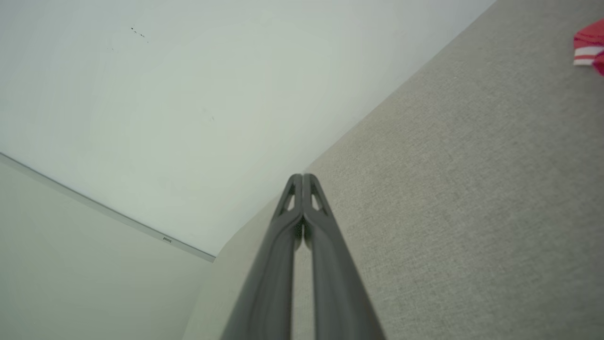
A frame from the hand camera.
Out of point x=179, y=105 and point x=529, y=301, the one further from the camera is point x=179, y=105.
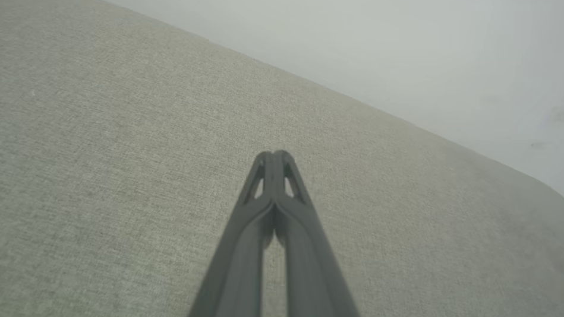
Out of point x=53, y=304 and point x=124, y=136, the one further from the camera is point x=124, y=136.
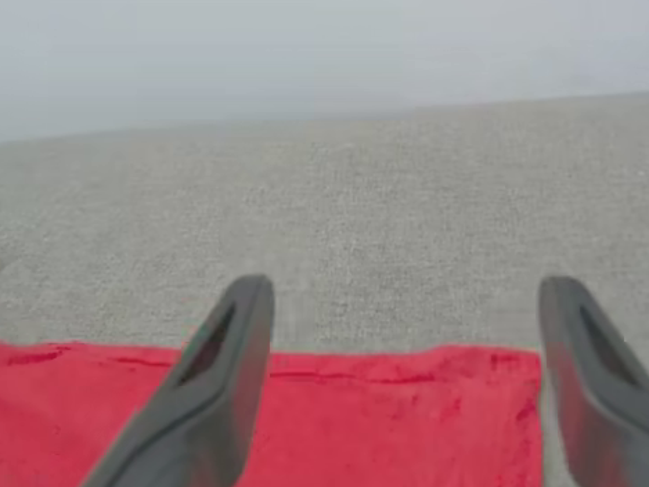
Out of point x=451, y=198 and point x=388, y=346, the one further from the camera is point x=451, y=198.
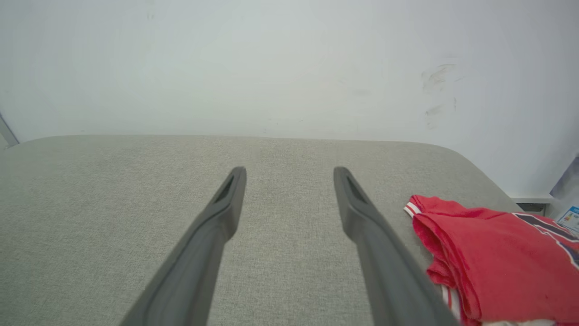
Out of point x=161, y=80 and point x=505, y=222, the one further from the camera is point x=161, y=80.
